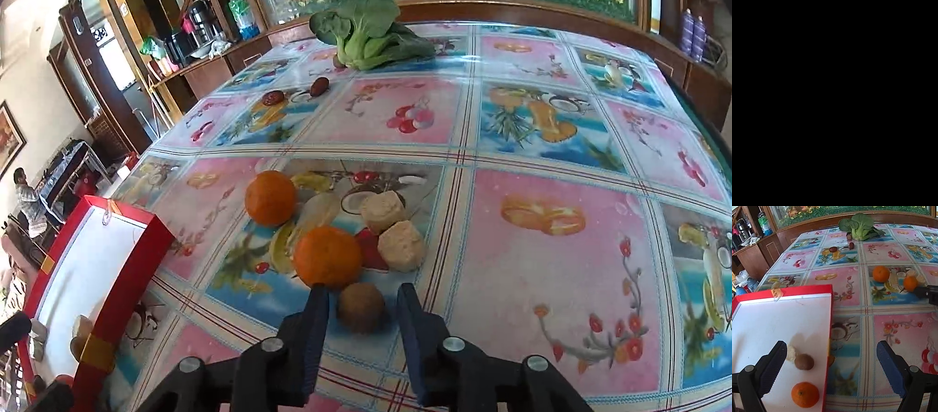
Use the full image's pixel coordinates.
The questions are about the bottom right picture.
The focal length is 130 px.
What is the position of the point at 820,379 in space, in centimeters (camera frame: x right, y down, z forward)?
(-1.9, 9.2, 15.1)

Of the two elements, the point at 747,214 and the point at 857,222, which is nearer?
the point at 857,222

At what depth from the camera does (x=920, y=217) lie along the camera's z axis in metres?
0.85

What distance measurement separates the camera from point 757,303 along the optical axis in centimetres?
27.0

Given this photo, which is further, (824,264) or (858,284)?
(824,264)

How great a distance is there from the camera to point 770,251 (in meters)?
1.25

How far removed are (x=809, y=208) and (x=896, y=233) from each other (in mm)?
1044

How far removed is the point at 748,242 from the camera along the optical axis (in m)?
1.09

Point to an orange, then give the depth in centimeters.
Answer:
[805,394], 11.6 centimeters

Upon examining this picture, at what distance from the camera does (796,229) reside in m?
1.14

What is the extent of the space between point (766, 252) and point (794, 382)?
4.952 feet

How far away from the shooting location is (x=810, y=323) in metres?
0.21

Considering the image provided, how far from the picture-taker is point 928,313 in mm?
186

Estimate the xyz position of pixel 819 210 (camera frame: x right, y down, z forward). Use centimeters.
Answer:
(-15.0, -100.4, 103.1)

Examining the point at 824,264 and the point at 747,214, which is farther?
the point at 747,214

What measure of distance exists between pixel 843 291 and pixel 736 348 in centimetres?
25.0

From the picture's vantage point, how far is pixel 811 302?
0.25 meters

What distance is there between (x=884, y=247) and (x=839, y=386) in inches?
15.66
